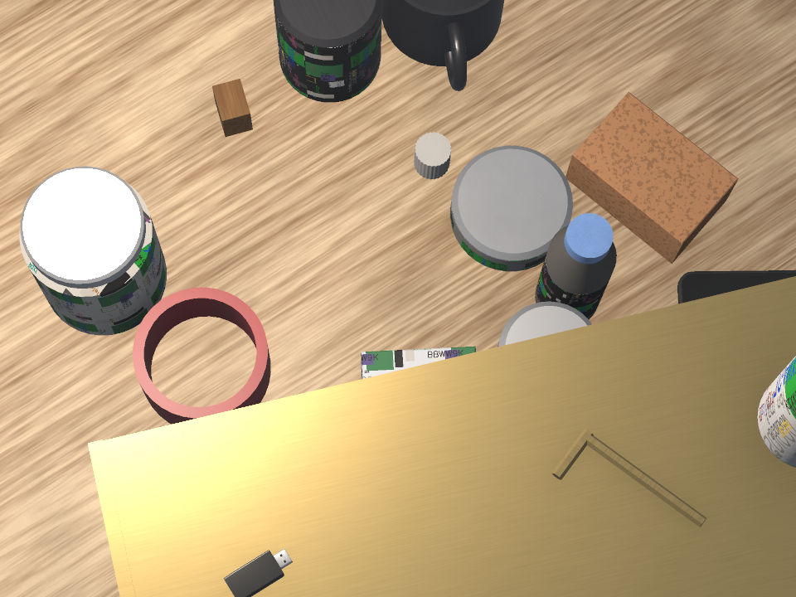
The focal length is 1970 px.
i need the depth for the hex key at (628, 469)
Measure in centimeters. 102 centimetres
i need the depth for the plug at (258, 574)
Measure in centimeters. 100 centimetres
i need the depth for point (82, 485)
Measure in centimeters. 135 centimetres
